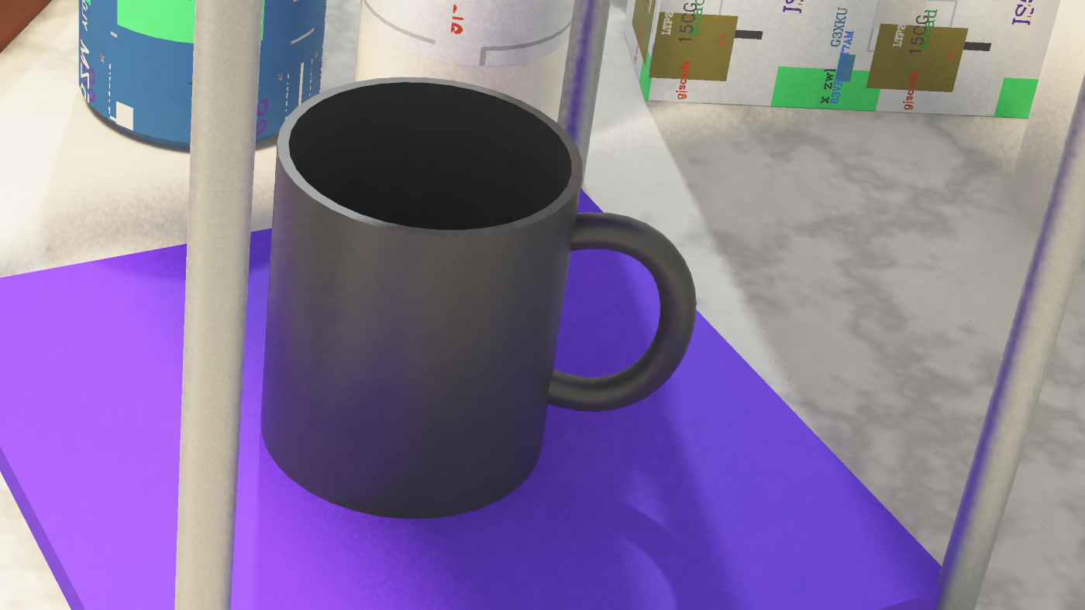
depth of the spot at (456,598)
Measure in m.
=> 0.590 metres
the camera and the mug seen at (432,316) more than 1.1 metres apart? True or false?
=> false
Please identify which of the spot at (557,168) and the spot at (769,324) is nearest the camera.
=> the spot at (557,168)
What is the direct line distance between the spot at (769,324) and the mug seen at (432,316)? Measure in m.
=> 0.185 metres
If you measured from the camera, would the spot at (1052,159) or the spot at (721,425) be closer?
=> the spot at (721,425)
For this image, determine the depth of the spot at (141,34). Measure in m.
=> 0.750 metres
